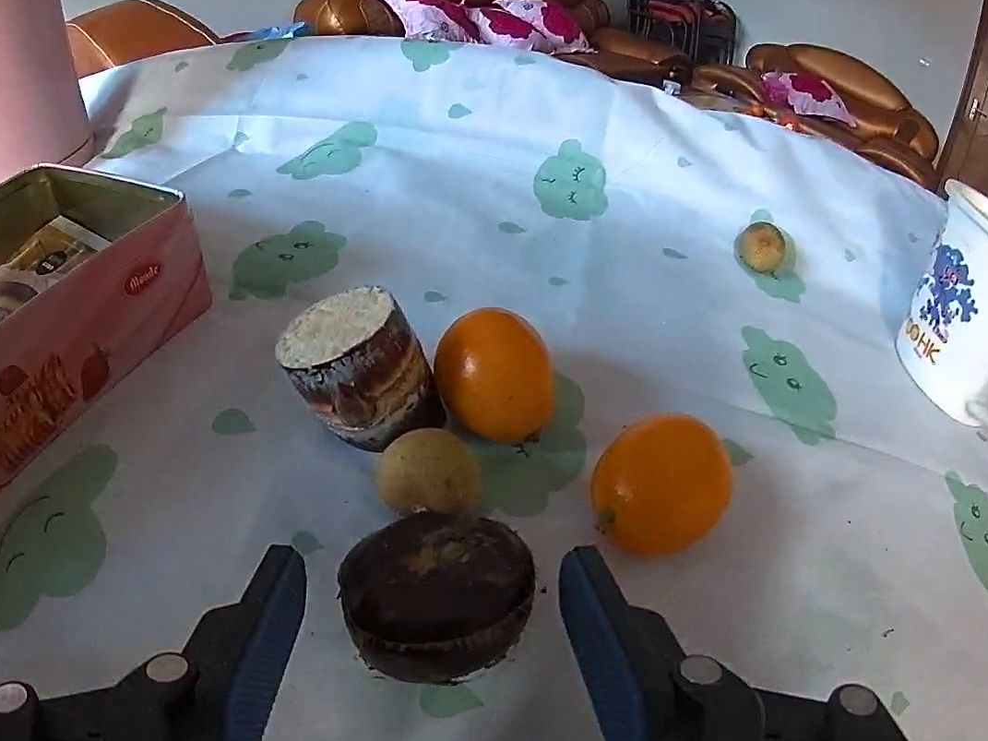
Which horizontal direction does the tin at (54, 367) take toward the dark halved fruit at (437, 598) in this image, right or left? right
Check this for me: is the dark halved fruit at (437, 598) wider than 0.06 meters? no
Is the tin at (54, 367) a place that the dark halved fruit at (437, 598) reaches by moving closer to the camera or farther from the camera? farther
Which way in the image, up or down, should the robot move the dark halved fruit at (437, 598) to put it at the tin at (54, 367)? up
